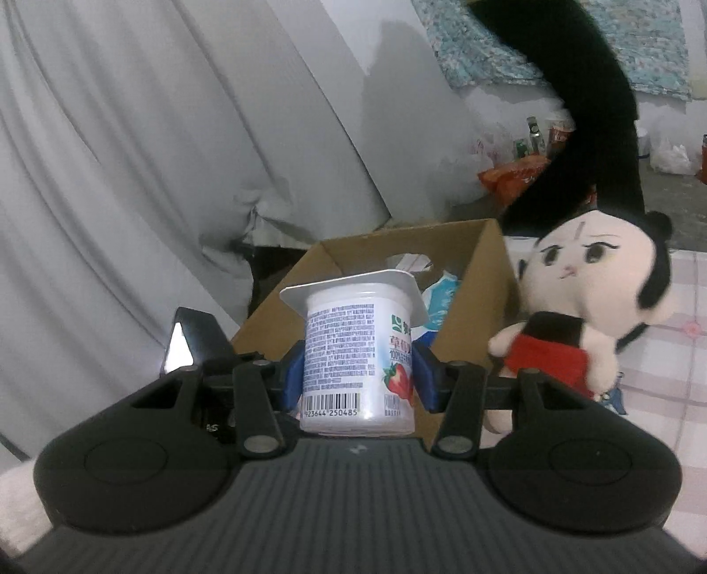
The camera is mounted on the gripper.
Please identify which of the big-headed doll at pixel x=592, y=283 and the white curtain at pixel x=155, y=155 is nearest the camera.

the big-headed doll

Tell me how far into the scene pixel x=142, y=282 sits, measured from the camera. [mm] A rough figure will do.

~989 mm

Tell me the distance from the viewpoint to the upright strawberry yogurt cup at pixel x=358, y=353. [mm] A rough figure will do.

~112 mm

